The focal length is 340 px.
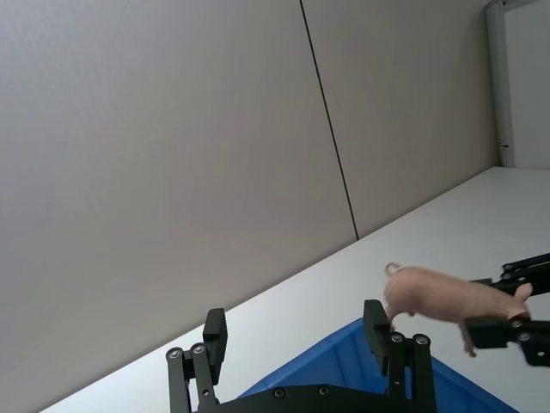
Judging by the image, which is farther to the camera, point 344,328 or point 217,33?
point 217,33

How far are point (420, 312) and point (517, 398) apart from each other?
17.4 centimetres

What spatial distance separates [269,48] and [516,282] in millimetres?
454

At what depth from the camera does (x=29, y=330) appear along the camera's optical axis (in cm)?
43.0

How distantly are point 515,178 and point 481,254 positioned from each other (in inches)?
13.14

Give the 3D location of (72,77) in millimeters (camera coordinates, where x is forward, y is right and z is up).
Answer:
(413, -251, 152)

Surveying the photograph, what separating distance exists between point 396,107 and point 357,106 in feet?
0.320

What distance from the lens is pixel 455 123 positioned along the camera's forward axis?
74.7 cm

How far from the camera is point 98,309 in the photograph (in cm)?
46.5

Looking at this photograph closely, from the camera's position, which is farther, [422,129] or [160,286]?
[422,129]

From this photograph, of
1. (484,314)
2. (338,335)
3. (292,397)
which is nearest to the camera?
(292,397)

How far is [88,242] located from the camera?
448 millimetres

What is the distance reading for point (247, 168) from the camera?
53.8 centimetres

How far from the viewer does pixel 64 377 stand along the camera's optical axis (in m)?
0.456

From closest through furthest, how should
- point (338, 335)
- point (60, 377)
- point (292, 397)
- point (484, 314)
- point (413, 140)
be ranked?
point (292, 397) < point (484, 314) < point (338, 335) < point (60, 377) < point (413, 140)

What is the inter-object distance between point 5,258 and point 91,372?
0.638 ft

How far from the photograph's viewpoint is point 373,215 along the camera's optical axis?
679mm

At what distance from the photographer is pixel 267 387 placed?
29.5 cm

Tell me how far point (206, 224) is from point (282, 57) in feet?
0.947

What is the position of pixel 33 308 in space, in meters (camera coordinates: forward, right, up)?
(0.429, -0.310, -0.137)

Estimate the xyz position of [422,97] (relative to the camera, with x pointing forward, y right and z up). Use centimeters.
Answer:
(68.9, 29.8, 21.2)

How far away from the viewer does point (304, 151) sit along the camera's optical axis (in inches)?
22.90

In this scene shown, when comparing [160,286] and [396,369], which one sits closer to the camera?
[396,369]
